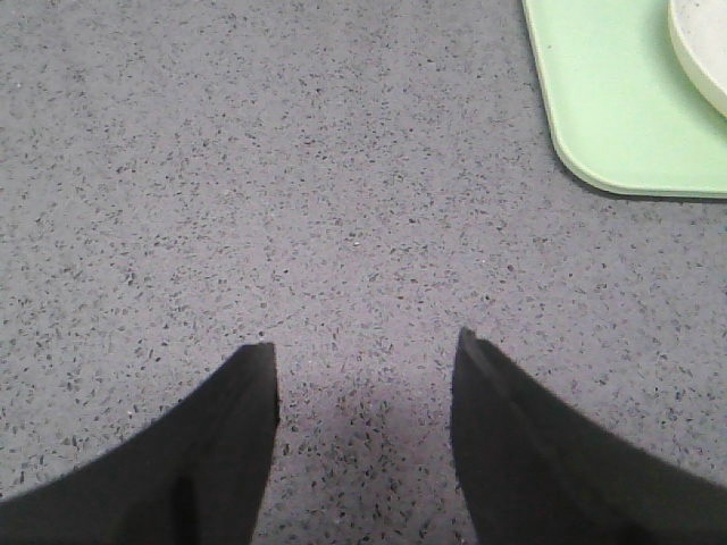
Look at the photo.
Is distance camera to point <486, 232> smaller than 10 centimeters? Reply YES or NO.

NO

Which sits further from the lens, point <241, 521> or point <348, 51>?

point <348, 51>

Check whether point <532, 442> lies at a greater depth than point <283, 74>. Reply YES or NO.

NO

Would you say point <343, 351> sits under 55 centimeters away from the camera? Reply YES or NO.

YES

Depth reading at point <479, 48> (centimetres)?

34.8 centimeters

